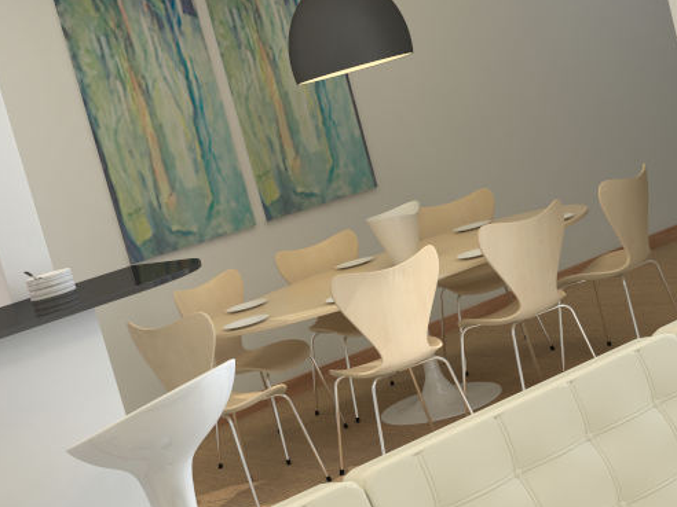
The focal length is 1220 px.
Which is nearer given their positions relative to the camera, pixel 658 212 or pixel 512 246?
pixel 512 246

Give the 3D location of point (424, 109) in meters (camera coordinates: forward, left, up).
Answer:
(7.82, -0.55, 0.92)

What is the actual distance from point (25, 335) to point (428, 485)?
4.79ft

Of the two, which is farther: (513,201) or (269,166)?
(513,201)

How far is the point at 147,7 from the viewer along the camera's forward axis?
677cm

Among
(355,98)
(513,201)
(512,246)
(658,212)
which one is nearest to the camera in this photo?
(512,246)

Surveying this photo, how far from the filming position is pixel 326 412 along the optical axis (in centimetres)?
653

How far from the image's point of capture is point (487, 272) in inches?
270

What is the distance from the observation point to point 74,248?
6476mm

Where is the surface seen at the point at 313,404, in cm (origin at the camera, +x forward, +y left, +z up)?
(681, 14, -85)

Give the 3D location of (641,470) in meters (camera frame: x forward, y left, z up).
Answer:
(2.26, -0.55, -0.40)

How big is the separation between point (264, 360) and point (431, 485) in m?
4.02

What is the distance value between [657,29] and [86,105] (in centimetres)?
452

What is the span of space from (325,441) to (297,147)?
2.04 metres

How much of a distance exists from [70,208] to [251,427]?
5.06 feet

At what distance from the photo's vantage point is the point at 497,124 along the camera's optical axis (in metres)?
8.14

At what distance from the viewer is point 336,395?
208 inches

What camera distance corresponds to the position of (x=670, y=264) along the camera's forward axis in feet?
26.6

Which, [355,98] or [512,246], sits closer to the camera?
[512,246]

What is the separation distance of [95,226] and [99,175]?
280 mm

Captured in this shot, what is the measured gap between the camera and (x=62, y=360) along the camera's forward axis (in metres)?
3.18

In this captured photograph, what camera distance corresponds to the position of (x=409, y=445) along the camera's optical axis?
2.11m

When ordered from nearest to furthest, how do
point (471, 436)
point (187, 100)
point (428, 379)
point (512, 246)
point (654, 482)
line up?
point (471, 436), point (654, 482), point (512, 246), point (428, 379), point (187, 100)
